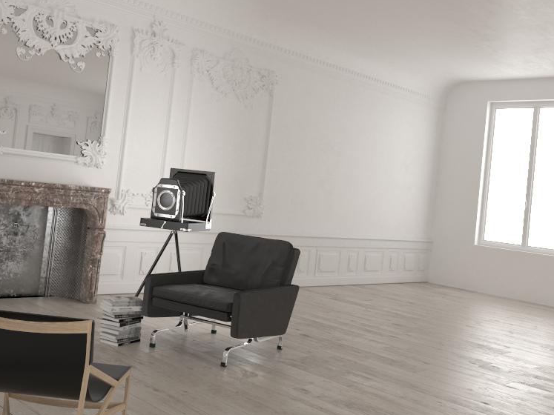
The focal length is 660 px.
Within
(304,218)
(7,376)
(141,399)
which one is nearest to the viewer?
(7,376)

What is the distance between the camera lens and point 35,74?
22.5 ft

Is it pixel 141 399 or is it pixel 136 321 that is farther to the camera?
pixel 136 321

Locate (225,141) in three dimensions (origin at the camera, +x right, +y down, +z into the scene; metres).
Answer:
(-0.69, -0.88, 8.75)

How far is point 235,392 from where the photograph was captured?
4.54 meters

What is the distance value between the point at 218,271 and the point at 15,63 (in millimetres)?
3075

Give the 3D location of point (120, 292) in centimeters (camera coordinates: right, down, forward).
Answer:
(-185, 100, 782)

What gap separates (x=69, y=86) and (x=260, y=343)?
351 centimetres

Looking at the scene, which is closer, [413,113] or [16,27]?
[16,27]

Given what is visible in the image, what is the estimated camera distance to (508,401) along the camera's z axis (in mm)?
5010

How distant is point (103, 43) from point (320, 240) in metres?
4.57

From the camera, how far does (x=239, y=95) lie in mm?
8824

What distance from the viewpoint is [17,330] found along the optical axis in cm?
271

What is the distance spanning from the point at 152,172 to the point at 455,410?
4712 mm

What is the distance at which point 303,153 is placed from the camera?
984cm

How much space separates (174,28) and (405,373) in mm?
4958

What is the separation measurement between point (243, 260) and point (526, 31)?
5.14 m

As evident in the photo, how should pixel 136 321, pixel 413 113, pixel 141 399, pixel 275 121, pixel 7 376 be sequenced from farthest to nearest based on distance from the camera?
pixel 413 113, pixel 275 121, pixel 136 321, pixel 141 399, pixel 7 376

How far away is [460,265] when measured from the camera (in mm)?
12067

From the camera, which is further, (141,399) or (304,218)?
(304,218)

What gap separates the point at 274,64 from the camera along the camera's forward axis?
926cm

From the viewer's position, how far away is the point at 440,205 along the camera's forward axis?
12.4 meters

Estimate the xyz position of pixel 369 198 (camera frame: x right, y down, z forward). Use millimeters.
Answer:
(1566, -147, 11069)
